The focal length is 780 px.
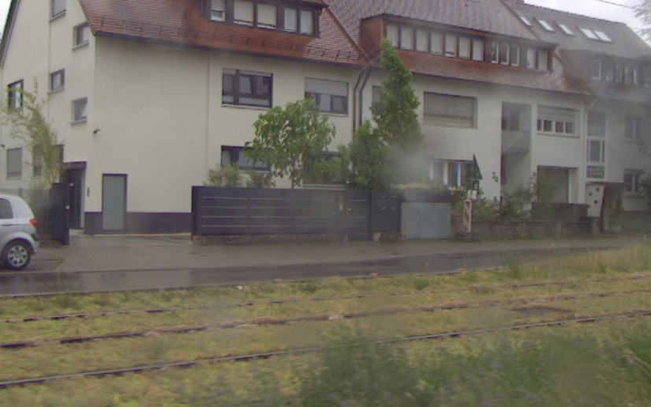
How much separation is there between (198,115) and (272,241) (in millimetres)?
7437

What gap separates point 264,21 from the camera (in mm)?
30102

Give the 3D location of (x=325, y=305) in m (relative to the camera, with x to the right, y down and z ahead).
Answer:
(-0.02, 1.31, 10.55)

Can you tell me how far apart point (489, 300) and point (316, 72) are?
66.8 feet

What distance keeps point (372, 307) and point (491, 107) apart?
93.2 feet

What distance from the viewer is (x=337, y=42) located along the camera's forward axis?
104 feet

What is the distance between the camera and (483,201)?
1178 inches

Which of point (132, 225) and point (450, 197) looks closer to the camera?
point (132, 225)

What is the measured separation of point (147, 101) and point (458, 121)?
1549 cm

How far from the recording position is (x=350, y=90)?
3197cm

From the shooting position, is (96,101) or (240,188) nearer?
(240,188)

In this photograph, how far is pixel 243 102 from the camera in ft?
94.0

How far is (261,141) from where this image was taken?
25316 millimetres

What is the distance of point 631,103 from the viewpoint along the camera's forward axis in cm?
4464

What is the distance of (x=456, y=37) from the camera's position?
37.0m

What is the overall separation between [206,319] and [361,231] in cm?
1747

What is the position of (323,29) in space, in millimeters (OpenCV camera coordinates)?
(-162, -6794, 31981)

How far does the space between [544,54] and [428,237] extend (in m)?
18.1

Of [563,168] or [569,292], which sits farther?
[563,168]

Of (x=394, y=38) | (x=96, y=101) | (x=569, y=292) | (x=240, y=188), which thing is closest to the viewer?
(x=569, y=292)

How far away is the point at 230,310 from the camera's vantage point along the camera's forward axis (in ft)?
32.9

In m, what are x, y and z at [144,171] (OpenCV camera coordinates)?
(-6.22, -1.06, 26.19)

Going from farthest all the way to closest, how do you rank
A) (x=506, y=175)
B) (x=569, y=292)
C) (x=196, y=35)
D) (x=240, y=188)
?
(x=506, y=175)
(x=196, y=35)
(x=240, y=188)
(x=569, y=292)
